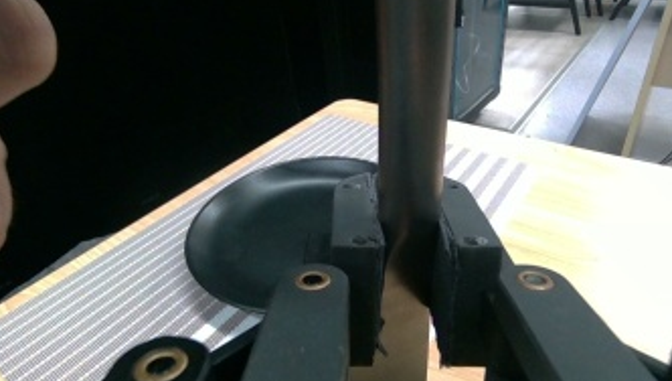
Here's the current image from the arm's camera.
Operator: Please tell me the depth of the steel utensil at pixel (x=415, y=94) as seen from the camera. No need to be exact. Tell me briefly.
Robot: 7 cm from the camera.
Operator: Find the distance between the spot at pixel (x=136, y=325) and the camera. No need to be exact. Tell me briefly.
Robot: Estimated at 35 cm.
Operator: the camera and the spot at pixel (x=88, y=209) less than 300 cm apart?
Robot: yes
Operator: depth of the spot at pixel (x=472, y=294)
No need to be exact. Tell me briefly.
Robot: Roughly 7 cm.
Operator: Where along the depth axis is the spot at pixel (x=306, y=15), counting from the camera? No need to be exact. Tell me briefly.
Robot: That's 151 cm.
